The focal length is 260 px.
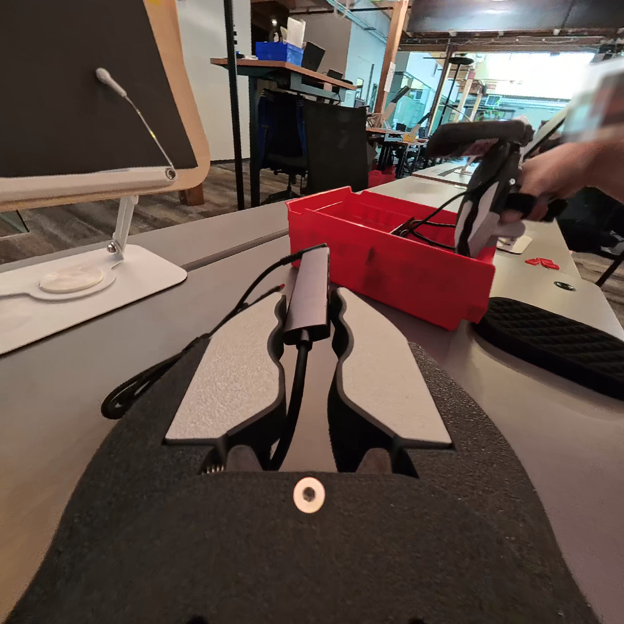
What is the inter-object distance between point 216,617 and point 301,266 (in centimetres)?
14.9

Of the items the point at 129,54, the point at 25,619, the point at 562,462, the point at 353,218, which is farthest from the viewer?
the point at 353,218

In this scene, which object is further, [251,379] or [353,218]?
[353,218]

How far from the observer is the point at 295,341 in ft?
0.395

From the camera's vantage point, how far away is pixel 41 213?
228.9cm

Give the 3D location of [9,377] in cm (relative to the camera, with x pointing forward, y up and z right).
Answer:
(22.2, -5.6, -25.7)

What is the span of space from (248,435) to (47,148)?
29.9 centimetres

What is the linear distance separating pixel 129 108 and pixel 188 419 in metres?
0.334

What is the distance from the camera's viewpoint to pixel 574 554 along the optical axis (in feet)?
0.550

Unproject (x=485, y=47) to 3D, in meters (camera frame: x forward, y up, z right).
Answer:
(4.912, 4.967, 3.253)

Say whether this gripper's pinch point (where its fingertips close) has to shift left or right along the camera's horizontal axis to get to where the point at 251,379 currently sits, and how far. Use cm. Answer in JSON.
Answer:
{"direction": "left", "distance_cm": 1.7}

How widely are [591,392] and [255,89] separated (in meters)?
2.695

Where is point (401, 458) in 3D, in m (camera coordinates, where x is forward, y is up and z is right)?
(0.062, -0.035, 0.021)

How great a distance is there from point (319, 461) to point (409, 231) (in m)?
0.408

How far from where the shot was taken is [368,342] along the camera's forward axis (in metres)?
0.093

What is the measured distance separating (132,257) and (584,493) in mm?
566

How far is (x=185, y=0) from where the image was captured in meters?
3.624

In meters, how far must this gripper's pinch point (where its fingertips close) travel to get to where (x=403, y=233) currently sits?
0.370

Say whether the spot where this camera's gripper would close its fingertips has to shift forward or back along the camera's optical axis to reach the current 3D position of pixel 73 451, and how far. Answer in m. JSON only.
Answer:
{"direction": "forward", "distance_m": 0.040}

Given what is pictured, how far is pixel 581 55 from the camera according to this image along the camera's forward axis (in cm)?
450.0

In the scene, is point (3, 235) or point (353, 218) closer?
point (353, 218)

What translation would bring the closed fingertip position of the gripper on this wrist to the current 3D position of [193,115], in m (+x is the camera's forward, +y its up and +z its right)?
(0.171, 0.228, -0.142)

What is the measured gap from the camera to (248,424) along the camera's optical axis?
0.215 ft

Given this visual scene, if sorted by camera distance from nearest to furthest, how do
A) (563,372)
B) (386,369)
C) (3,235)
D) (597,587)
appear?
(386,369), (597,587), (563,372), (3,235)

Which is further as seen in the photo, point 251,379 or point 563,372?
point 563,372

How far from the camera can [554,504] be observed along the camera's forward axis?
191 mm

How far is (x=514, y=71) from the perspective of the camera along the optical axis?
4962 millimetres
